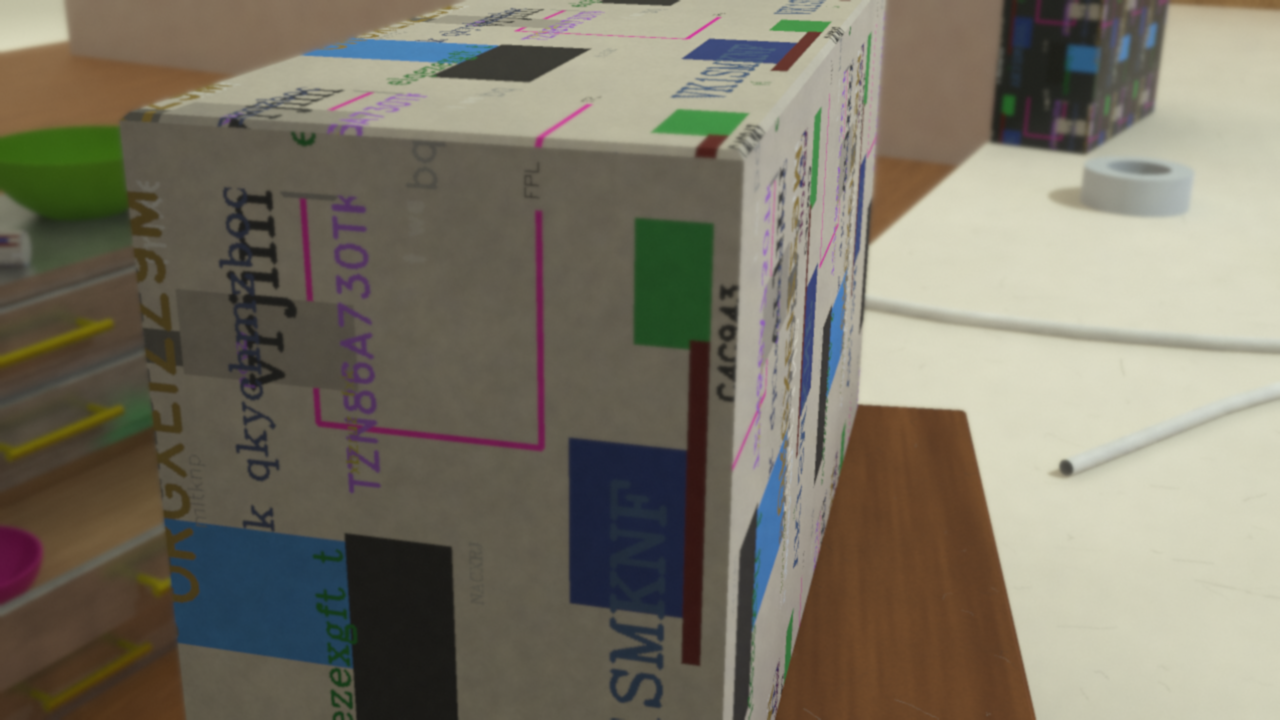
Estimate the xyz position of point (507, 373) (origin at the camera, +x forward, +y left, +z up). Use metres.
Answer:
(0.151, 0.014, -0.001)

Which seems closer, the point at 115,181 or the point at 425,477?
the point at 425,477

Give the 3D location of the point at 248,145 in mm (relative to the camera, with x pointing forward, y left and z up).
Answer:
(149, 40, 22)

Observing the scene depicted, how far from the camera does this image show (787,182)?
171 millimetres

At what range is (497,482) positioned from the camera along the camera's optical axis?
156mm

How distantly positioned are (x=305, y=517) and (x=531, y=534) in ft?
0.087

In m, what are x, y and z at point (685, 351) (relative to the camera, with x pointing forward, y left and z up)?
(0.146, -0.005, 0.001)

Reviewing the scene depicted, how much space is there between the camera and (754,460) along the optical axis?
0.165m

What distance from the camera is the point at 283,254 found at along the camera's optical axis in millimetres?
153

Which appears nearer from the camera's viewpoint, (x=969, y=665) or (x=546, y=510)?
(x=546, y=510)

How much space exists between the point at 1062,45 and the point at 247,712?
2.527 ft

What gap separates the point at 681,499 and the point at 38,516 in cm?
143.2

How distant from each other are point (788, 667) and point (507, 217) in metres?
0.109

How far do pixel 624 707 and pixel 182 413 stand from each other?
0.193 ft

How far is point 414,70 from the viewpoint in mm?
179

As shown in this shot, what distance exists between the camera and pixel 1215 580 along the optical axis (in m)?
0.381

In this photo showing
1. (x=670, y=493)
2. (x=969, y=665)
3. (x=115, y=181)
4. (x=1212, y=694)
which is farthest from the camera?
(x=115, y=181)

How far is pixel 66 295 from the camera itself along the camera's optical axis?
1.355 meters

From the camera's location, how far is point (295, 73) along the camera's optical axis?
6.91 inches

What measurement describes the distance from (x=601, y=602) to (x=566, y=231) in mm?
41

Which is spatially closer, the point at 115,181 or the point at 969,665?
the point at 969,665

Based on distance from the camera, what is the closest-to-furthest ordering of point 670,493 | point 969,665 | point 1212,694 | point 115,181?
point 670,493
point 969,665
point 1212,694
point 115,181

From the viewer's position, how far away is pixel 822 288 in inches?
8.79
